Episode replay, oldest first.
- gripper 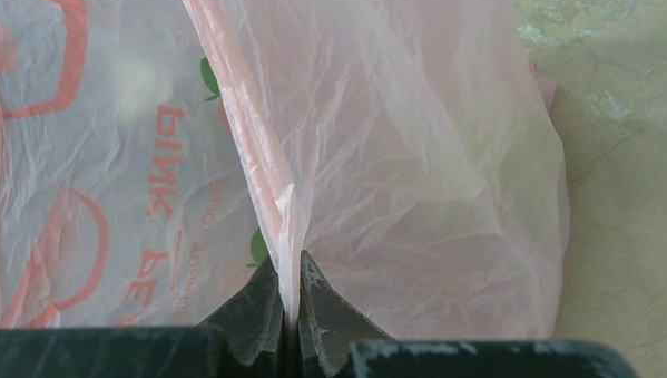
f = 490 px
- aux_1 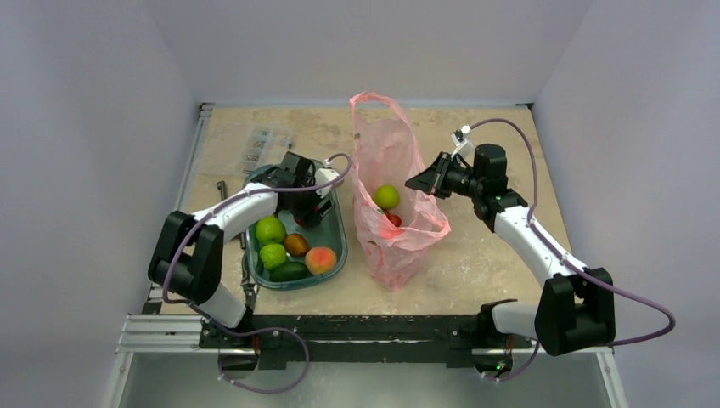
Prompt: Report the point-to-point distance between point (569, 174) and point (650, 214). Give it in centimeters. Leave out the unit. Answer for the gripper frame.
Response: 4.5

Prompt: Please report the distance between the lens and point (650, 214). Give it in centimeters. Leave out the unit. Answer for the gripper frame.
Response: 25.5

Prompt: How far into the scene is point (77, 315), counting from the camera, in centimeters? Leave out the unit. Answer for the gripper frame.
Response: 22.0

